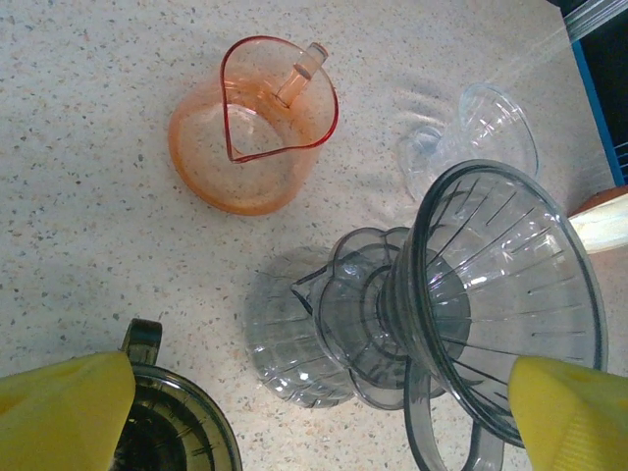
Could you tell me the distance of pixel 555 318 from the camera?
0.173 metres

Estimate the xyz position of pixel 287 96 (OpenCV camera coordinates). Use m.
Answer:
(-0.020, -0.104, 0.287)

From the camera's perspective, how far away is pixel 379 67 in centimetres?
40.3

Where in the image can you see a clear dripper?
(491, 123)

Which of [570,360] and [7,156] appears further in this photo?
[7,156]

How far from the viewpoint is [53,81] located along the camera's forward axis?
242 mm

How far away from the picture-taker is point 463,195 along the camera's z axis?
16.1 cm

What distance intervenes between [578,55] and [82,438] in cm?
92.3

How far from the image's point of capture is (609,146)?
66.1 cm

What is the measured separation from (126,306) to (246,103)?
17.7 cm

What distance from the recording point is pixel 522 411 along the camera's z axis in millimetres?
87

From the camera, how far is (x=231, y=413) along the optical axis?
241 mm

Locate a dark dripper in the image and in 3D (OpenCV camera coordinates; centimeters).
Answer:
[172, 427], at (-6.5, 8.8, 17.3)

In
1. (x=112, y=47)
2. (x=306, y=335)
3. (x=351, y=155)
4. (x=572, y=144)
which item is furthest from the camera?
(x=572, y=144)

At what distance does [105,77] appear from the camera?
0.259 metres

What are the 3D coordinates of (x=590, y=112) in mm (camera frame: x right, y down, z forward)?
(471, -209, 644)

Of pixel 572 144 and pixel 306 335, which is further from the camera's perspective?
pixel 572 144

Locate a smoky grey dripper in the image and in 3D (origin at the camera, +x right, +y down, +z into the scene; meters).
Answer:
(500, 294), at (0.093, 0.030, 0.189)

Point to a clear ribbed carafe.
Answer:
[285,343]

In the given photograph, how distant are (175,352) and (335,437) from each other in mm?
129

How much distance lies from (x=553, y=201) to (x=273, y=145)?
20.8 centimetres

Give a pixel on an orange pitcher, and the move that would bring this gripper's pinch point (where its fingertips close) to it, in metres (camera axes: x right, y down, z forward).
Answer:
[255, 137], offset (-0.048, -0.112, 0.212)
